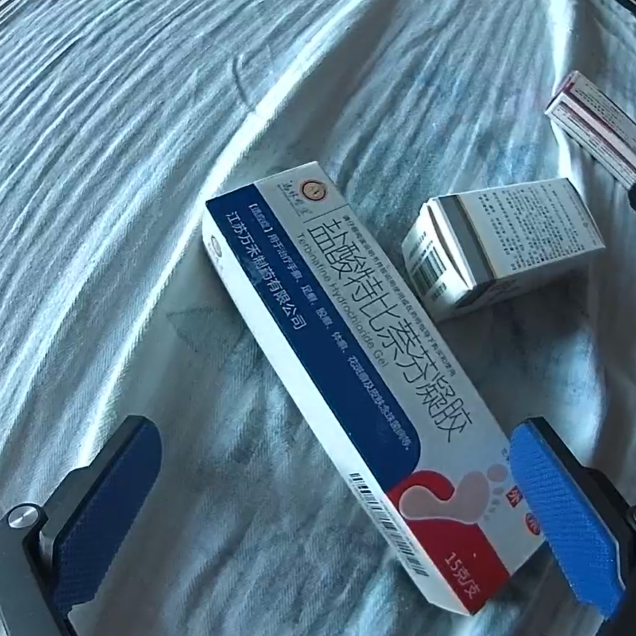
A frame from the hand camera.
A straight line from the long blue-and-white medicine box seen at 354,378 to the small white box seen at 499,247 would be five centimetres long.
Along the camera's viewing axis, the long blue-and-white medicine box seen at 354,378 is eleven centimetres out.
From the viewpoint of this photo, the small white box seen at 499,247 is twelve centimetres away.
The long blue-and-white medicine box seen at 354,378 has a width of four centimetres.
